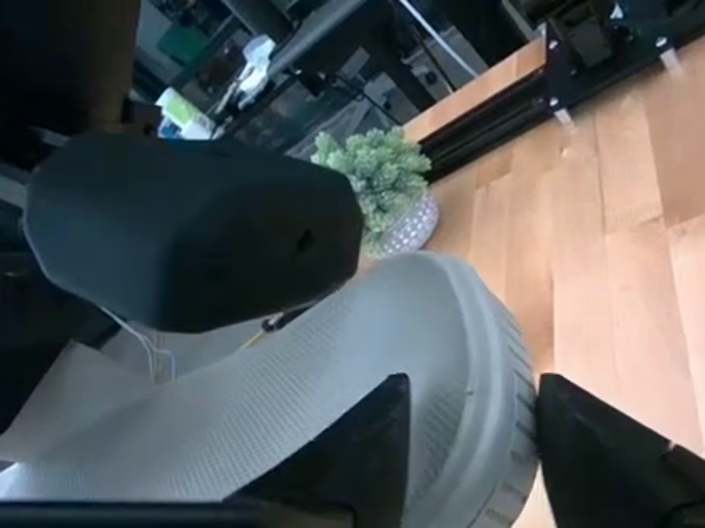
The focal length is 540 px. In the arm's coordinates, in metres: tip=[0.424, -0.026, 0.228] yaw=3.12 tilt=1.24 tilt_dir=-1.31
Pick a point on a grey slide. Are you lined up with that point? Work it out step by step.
Grey slide: at (116, 436)
Going straight down, the gripper lands at: (477, 401)
Error right in the image ≈ -0.125 m
Error up in the image ≈ 0.029 m (measured in the arm's xy plane; from this camera angle, the point appears below the landing spot)
Image right, in the arm's axes = (cos(yaw), sin(yaw)) = (cos(3.12), sin(3.12)) = (-1.000, 0.022)
Image up, in the arm's axes = (-sin(yaw), cos(yaw)) = (-0.022, -1.000)
Move = error right * image right + error up * image up = -0.125 * (-1.000, 0.022) + 0.029 * (-0.022, -1.000) = (0.124, -0.032) m
Goal = tip + move = (0.424, -0.026) + (0.124, -0.032) = (0.548, -0.058) m
Distance to move = sqrt(0.124^2 + (-0.032)^2) = 0.128 m
Lined up (within 0.02 m)? 0.128 >= 0.02, so no
